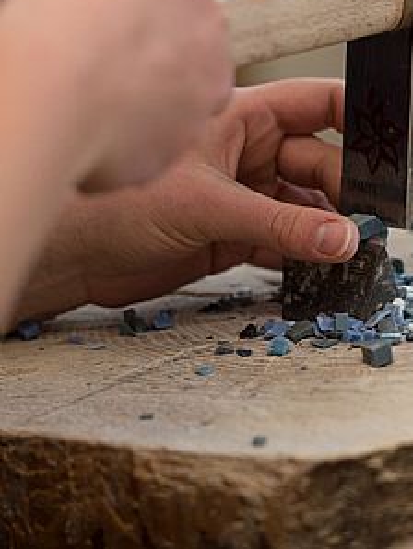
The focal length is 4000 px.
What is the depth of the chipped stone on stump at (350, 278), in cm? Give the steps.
Endpoints: (282, 268), (392, 268)
Physical size ≈ 3.9 cm
Apparent size = 392 - 282 = 110 px
Depth = focal length * physical size / apparent size = 4000 * 3.9 / 110 = 141.8 cm
